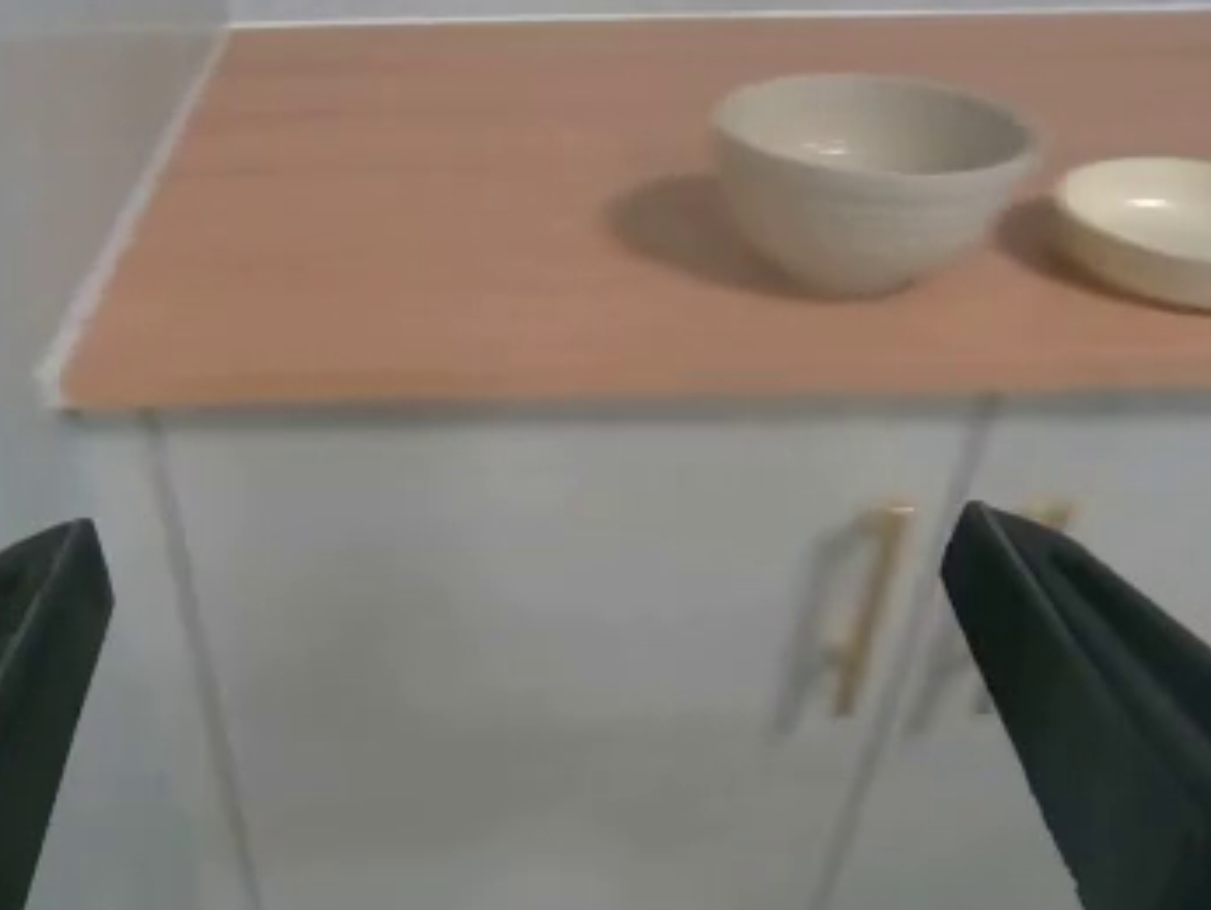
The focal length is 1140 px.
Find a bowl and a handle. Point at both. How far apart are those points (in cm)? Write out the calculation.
Bowl: pixel (820, 173), depth ≈ 48.7 cm
Handle: pixel (890, 519), depth ≈ 56.6 cm
Difference across the image ≈ 15.5 cm
Depth difference = 56.6 − 48.7 = 7.9 cm
Distance = √(difference across the image² + depth difference²) = √(15.5² + 7.9²) = 17.4 cm
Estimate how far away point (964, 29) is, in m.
0.906
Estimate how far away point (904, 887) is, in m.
0.803
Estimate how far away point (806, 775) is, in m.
0.714
